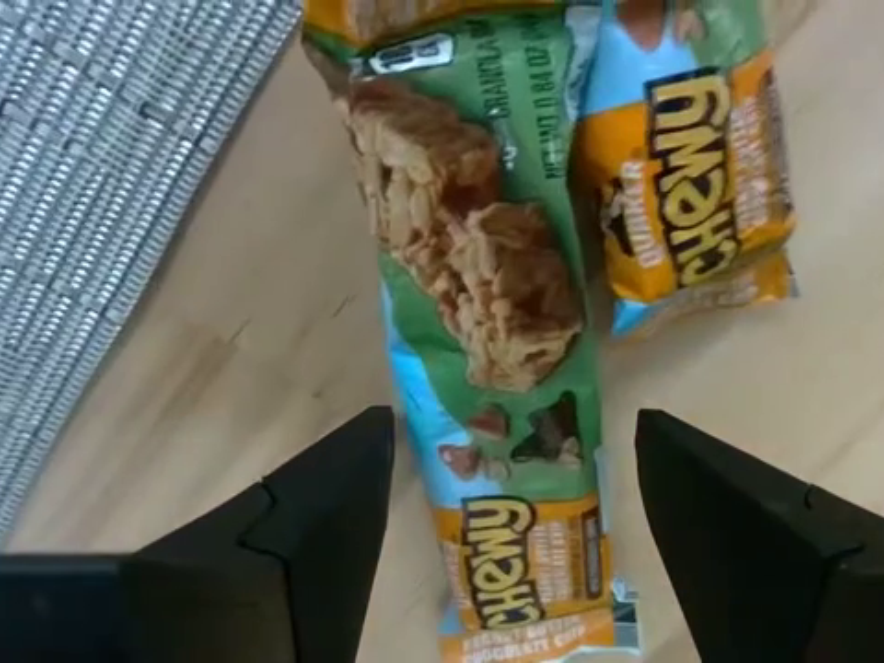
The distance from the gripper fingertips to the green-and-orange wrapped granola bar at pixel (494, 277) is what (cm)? approximately 4.0 cm
